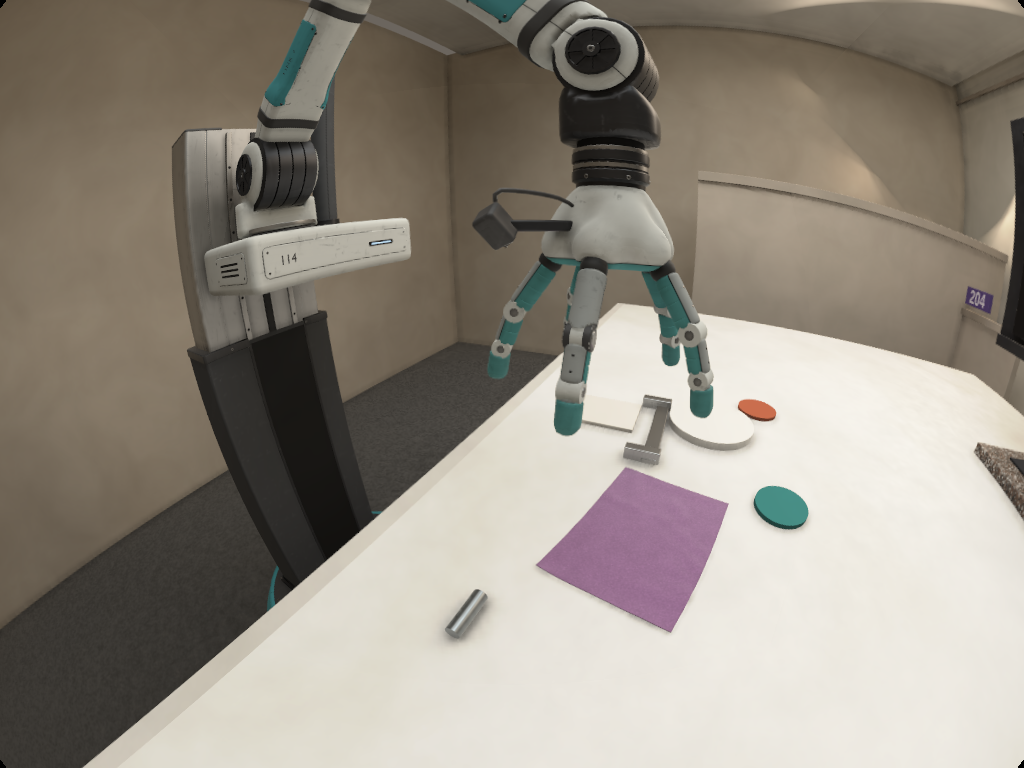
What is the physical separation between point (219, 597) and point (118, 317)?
124.9 cm

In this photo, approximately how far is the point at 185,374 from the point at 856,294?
345.5 centimetres

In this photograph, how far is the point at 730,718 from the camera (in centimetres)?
18.9

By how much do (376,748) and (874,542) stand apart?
601mm

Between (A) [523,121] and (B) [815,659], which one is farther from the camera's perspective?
(A) [523,121]

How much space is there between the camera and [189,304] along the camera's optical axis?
51.2cm

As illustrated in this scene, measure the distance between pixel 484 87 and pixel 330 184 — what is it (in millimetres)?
2684

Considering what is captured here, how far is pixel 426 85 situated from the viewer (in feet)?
7.744

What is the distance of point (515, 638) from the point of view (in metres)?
0.293

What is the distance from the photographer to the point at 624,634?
28.8 centimetres

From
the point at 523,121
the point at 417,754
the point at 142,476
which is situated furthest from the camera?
the point at 523,121

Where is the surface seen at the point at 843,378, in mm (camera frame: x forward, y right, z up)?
(791, 930, 15)

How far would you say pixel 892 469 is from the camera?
0.428 meters

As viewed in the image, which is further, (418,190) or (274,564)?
(418,190)

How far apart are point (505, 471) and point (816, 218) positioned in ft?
6.728

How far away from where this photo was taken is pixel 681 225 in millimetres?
2289

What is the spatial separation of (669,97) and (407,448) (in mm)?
2795

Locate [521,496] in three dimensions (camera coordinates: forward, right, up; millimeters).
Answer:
(480, 12, -145)

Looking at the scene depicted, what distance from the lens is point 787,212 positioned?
147.3 centimetres

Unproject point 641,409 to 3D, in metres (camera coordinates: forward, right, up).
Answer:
(0.687, 0.242, -0.048)

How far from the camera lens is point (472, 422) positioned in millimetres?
2147

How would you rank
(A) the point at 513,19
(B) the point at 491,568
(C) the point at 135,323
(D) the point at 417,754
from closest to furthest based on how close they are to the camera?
(D) the point at 417,754, (A) the point at 513,19, (B) the point at 491,568, (C) the point at 135,323

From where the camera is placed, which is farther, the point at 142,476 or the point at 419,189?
the point at 419,189
